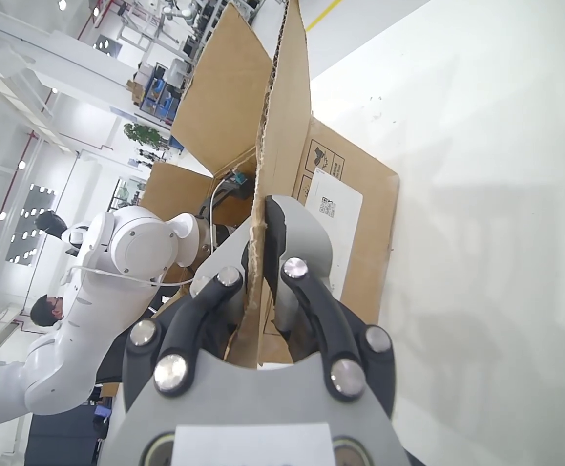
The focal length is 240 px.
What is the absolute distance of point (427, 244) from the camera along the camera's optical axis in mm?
265

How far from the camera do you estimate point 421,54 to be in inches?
12.42

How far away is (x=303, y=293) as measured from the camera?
0.268 ft

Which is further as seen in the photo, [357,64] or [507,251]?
[357,64]

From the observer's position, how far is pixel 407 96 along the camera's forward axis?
1.059ft

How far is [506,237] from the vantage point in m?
0.210

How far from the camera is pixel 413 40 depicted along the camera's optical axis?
1.085ft

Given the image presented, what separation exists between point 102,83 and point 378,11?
5.431m

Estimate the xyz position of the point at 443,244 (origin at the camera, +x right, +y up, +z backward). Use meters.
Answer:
(0.169, -0.012, -0.252)

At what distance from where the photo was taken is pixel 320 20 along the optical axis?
188.2 cm

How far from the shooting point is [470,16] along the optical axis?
0.864ft

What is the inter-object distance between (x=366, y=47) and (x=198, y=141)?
36.6 cm

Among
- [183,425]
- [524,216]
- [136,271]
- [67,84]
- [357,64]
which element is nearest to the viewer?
[183,425]

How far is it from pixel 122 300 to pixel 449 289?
14.39 inches

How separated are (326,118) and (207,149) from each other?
9.83 inches

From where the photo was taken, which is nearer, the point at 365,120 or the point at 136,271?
the point at 136,271

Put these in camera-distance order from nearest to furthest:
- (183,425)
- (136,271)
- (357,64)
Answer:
1. (183,425)
2. (136,271)
3. (357,64)

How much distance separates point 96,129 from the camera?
556.8cm

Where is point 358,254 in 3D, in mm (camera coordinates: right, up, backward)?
(85, -23, -272)

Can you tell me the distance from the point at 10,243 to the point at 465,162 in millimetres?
8087

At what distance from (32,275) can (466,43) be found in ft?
26.392

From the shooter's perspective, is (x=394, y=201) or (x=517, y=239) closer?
(x=517, y=239)

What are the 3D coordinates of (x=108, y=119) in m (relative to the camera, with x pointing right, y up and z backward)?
(-4.592, 2.972, -5.528)
